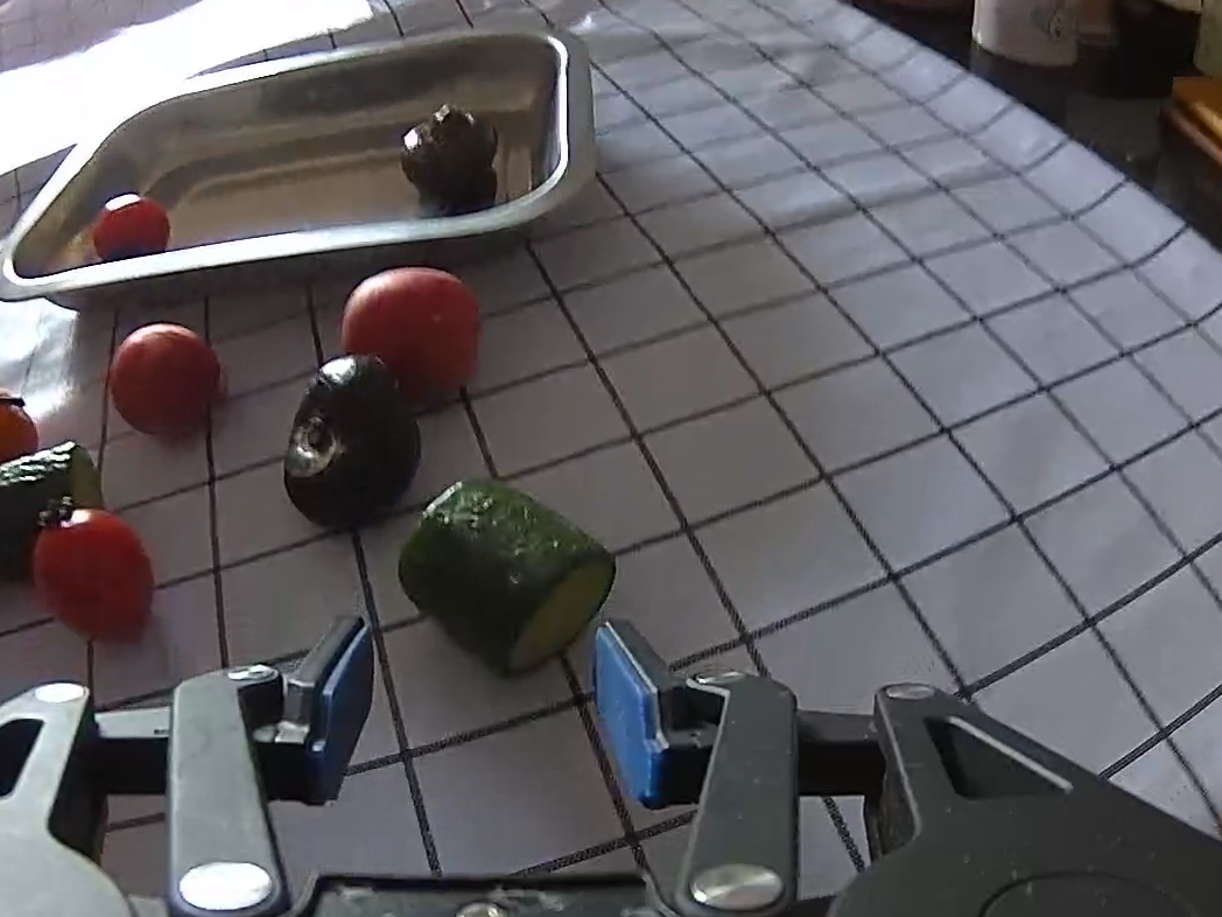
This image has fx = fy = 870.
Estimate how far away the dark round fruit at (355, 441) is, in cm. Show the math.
Real size ≈ 4.5 cm
Edge pixels: (333, 528), (377, 359)
Apparent size = √((377 - 333)² + (528 - 359)²) = 175 px
Depth = focal length · real size / apparent size = 870 · 4.5 / 175 = 22.4 cm
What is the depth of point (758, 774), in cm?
7.2
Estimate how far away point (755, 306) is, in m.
0.267
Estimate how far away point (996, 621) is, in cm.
17.6
